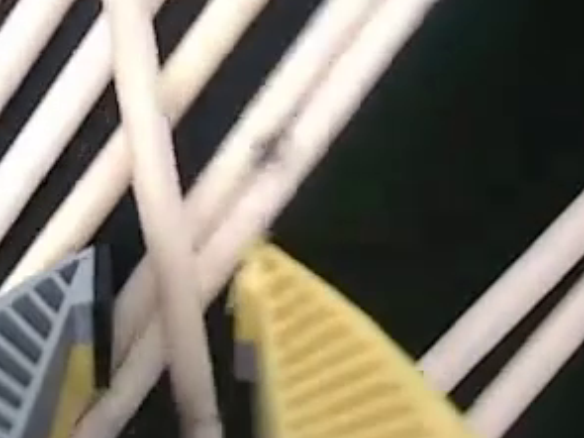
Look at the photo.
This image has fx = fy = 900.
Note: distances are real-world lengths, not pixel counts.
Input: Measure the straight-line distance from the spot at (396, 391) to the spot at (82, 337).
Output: Approximately 1.5 in.
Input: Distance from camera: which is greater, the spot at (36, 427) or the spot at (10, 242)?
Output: That would be the spot at (10, 242).
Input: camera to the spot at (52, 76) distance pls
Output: It's about 4.8 in away.
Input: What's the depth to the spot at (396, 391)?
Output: 4.1 in from the camera.
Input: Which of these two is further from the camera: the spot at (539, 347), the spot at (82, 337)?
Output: The spot at (539, 347), I'd say.
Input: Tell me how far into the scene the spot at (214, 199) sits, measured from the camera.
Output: Its depth is about 5.0 in.
